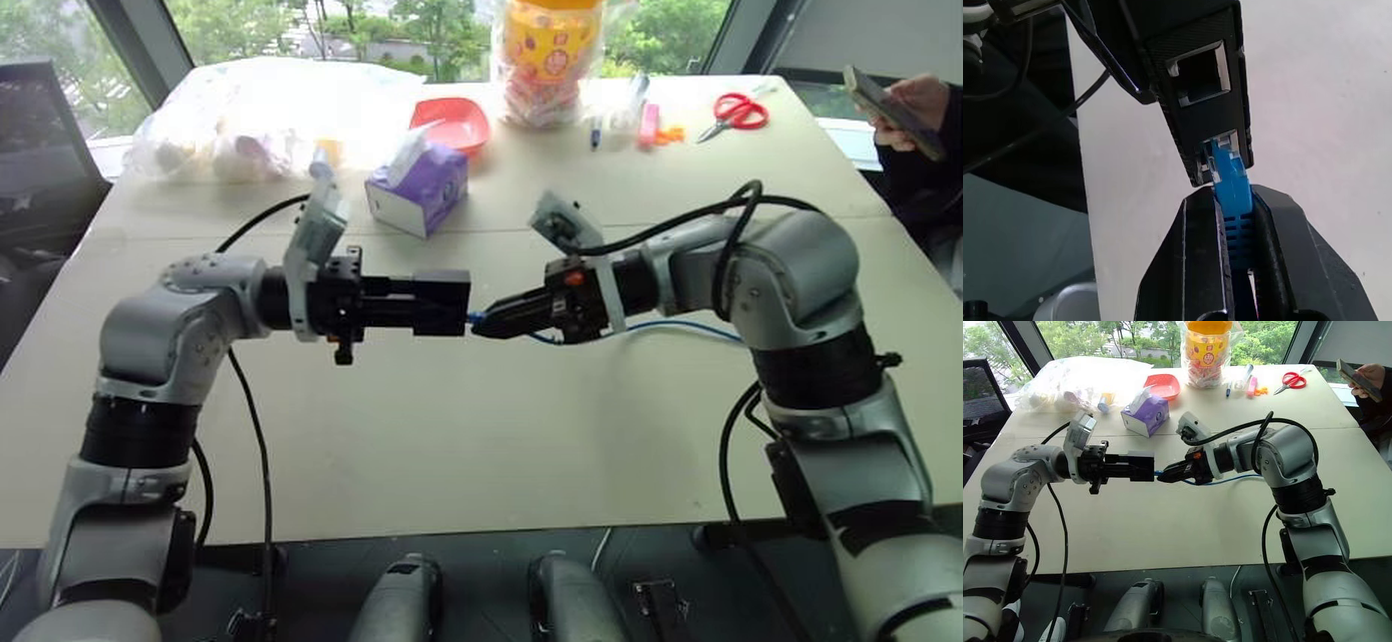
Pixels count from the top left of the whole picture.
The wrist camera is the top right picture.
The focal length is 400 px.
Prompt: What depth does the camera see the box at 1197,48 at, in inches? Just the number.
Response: 3.3

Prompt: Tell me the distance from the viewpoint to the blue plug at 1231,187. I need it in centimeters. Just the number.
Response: 8.4

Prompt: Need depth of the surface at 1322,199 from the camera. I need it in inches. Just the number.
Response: 8.7

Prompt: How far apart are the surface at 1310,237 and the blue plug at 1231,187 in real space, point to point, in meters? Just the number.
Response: 0.021

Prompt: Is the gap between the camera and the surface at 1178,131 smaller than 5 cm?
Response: no

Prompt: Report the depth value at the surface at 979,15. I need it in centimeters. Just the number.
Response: 22.6

